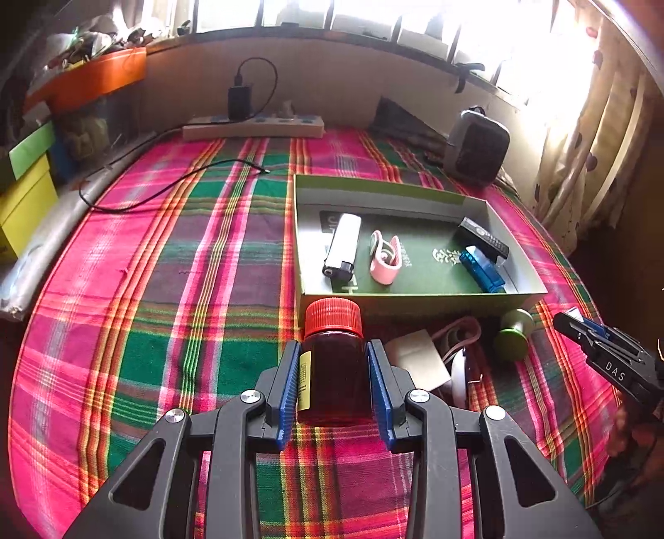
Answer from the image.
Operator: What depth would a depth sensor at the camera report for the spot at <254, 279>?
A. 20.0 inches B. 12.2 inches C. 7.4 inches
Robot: C
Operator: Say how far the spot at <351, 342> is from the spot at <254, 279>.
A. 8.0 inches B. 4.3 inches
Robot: B
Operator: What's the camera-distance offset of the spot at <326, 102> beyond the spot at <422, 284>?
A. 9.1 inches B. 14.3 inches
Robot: A
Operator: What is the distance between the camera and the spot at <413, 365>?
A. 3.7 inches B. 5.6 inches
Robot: B
